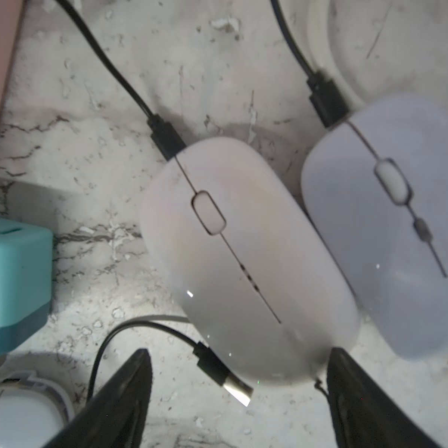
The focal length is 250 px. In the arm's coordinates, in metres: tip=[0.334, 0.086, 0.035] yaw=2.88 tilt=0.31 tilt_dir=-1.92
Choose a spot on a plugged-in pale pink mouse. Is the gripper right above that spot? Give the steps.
Plugged-in pale pink mouse: at (244, 264)
Where the gripper would land: (234, 365)
Error right in the image: about 0.004 m
Error up in the image: about 0.037 m
Image right, in the arm's axes = (cos(yaw), sin(yaw)) = (cos(2.88), sin(2.88)) = (-0.966, 0.259)
Image up, in the arm's axes = (-sin(yaw), cos(yaw)) = (-0.259, -0.966)
Move = error right * image right + error up * image up = 0.004 * (-0.966, 0.259) + 0.037 * (-0.259, -0.966) = (-0.013, -0.035) m
New position = tip + move = (0.334, 0.086) + (-0.013, -0.035) = (0.321, 0.051) m
Length of the move = sqrt((-0.013)^2 + (-0.035)^2) = 0.037 m
Lined up (within 0.02 m)? 0.037 >= 0.02, so no
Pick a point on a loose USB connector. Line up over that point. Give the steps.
Loose USB connector: at (231, 382)
Where the gripper would land: (234, 365)
Error right in the image: about -0.001 m
Error up in the image: about -0.014 m
Image right, in the arm's axes = (cos(yaw), sin(yaw)) = (cos(2.88), sin(2.88)) = (-0.966, 0.259)
Image up, in the arm's axes = (-sin(yaw), cos(yaw)) = (-0.259, -0.966)
Move = error right * image right + error up * image up = -0.001 * (-0.966, 0.259) + (-0.014) * (-0.259, -0.966) = (0.005, 0.013) m
New position = tip + move = (0.334, 0.086) + (0.005, 0.013) = (0.339, 0.099) m
Length of the move = sqrt(0.005^2 + 0.013^2) = 0.014 m
Already lined up (within 0.02 m)? 0.014 < 0.02, so yes
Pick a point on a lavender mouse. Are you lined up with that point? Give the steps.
Lavender mouse: at (411, 224)
Where the gripper would land: (234, 365)
Error right in the image: about 0.063 m
Error up in the image: about 0.051 m
Image right, in the arm's axes = (cos(yaw), sin(yaw)) = (cos(2.88), sin(2.88)) = (-0.966, 0.259)
Image up, in the arm's axes = (-sin(yaw), cos(yaw)) = (-0.259, -0.966)
Move = error right * image right + error up * image up = 0.063 * (-0.966, 0.259) + 0.051 * (-0.259, -0.966) = (-0.074, -0.033) m
New position = tip + move = (0.334, 0.086) + (-0.074, -0.033) = (0.260, 0.053) m
Length of the move = sqrt((-0.074)^2 + (-0.033)^2) = 0.081 m
Lined up (within 0.02 m)? 0.081 >= 0.02, so no
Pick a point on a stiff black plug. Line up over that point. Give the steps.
Stiff black plug: at (167, 135)
Where the gripper would land: (234, 365)
Error right in the image: about -0.027 m
Error up in the image: about 0.082 m
Image right, in the arm's axes = (cos(yaw), sin(yaw)) = (cos(2.88), sin(2.88)) = (-0.966, 0.259)
Image up, in the arm's axes = (-sin(yaw), cos(yaw)) = (-0.259, -0.966)
Move = error right * image right + error up * image up = -0.027 * (-0.966, 0.259) + 0.082 * (-0.259, -0.966) = (0.005, -0.086) m
New position = tip + move = (0.334, 0.086) + (0.005, -0.086) = (0.339, 0.000) m
Length of the move = sqrt(0.005^2 + (-0.086)^2) = 0.086 m
Already lined up (within 0.02 m)? 0.086 >= 0.02, so no
